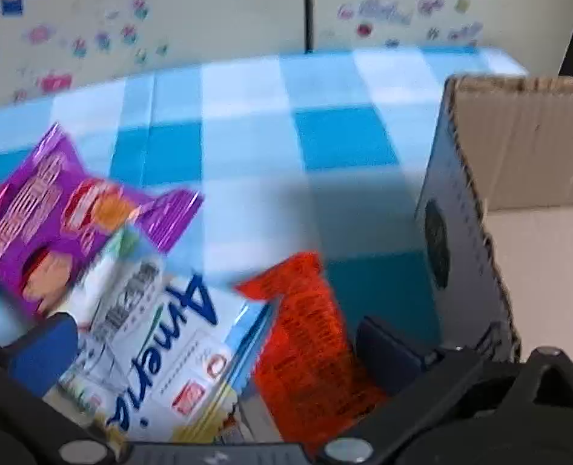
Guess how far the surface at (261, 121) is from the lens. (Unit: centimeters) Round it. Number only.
27
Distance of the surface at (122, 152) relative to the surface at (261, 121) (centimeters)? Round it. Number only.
9
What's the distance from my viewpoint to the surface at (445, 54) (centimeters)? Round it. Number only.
32
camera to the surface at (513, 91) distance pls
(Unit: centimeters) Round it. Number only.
16
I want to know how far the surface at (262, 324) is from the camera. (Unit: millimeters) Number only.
135
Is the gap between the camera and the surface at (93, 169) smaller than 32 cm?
yes
